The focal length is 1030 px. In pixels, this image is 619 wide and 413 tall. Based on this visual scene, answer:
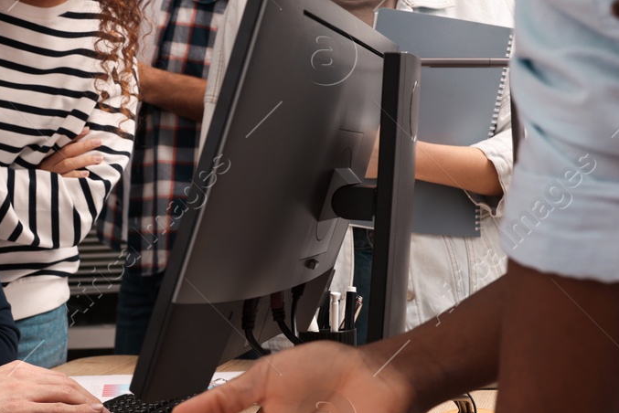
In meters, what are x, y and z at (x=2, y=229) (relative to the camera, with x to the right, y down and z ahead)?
(-0.49, 0.04, 1.61)

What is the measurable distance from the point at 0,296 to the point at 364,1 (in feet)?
3.29

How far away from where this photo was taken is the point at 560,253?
55 centimetres

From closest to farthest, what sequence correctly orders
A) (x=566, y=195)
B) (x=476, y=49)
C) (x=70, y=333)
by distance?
(x=566, y=195), (x=476, y=49), (x=70, y=333)

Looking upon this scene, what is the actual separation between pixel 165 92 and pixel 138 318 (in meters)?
0.47

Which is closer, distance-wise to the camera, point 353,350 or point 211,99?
point 353,350

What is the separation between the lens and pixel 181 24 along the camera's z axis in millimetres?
2275

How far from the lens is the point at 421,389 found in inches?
29.0

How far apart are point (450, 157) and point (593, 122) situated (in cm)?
114

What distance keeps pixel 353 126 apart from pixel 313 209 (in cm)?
11

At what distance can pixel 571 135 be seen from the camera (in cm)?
55

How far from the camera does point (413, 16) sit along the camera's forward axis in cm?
159

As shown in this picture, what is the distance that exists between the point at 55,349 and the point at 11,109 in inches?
16.6

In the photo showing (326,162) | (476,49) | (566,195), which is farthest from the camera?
(476,49)

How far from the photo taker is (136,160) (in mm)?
2281

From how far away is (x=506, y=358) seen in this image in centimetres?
58

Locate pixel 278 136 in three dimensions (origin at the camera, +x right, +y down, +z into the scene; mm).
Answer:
(-26, -57, 850)

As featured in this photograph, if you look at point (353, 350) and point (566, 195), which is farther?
point (353, 350)

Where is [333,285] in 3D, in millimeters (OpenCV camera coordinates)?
(41, 145, 1920)

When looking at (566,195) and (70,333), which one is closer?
(566,195)

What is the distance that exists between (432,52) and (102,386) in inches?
27.6

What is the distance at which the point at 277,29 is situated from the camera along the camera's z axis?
795 millimetres

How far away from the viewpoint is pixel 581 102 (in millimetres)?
542
